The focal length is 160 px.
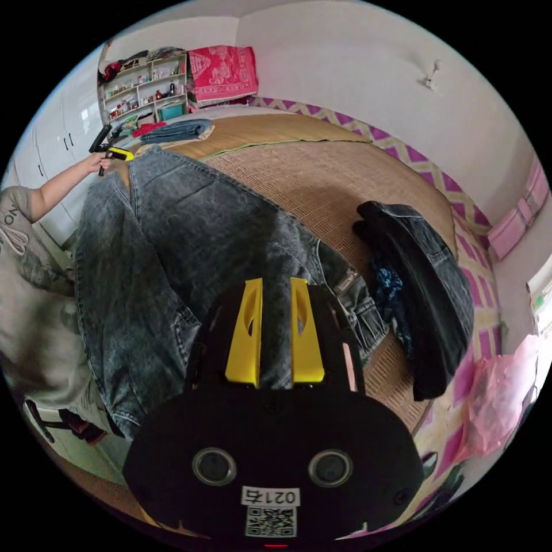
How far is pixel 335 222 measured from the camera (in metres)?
0.356

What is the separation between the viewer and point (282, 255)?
0.252 meters

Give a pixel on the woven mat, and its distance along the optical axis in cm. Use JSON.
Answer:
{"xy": [322, 184], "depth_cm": 44.0}

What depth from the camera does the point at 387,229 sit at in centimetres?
26.6

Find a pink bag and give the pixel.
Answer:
(501, 402)

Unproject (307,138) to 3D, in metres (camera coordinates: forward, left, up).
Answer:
(0.676, -0.149, 0.765)

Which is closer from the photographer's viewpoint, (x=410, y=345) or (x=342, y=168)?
(x=410, y=345)

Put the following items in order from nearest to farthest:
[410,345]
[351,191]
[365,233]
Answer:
[410,345] < [365,233] < [351,191]

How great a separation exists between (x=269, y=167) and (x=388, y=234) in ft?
1.362

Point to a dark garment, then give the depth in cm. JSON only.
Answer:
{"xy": [420, 276], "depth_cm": 23.0}

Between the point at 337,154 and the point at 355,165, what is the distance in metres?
0.104

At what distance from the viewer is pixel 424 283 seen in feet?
0.740

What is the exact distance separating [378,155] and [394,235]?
3.345ft

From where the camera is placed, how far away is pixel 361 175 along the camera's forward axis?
1.773 feet

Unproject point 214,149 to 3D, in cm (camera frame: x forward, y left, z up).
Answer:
(49.8, 25.9, 52.5)

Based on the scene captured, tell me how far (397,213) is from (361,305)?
0.832 ft

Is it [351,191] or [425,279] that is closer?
[425,279]

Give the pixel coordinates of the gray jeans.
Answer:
[173,241]

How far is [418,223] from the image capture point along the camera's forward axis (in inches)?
11.90

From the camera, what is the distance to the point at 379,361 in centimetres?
22.8

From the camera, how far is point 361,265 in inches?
11.99
